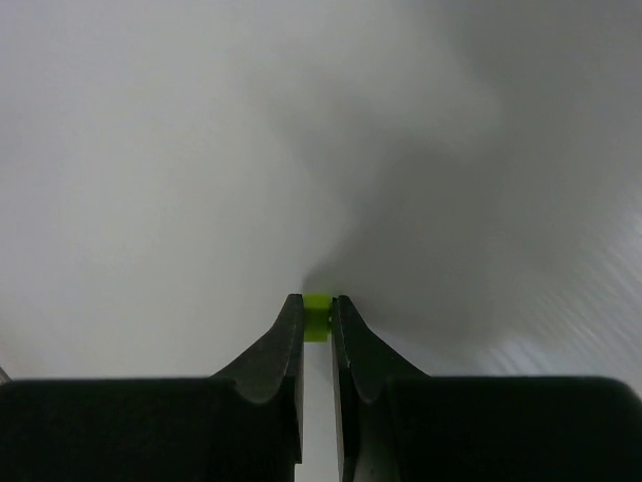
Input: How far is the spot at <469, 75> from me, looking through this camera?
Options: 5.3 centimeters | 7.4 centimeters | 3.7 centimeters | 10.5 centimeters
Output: 10.5 centimeters
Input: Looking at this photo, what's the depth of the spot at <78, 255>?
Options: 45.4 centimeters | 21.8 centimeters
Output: 21.8 centimeters
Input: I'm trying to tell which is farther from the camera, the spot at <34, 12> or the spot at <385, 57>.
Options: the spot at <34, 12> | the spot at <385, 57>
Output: the spot at <34, 12>
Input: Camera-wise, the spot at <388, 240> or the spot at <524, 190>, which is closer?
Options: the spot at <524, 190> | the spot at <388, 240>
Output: the spot at <524, 190>
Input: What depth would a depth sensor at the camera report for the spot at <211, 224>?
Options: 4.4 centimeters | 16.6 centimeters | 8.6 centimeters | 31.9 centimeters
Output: 16.6 centimeters
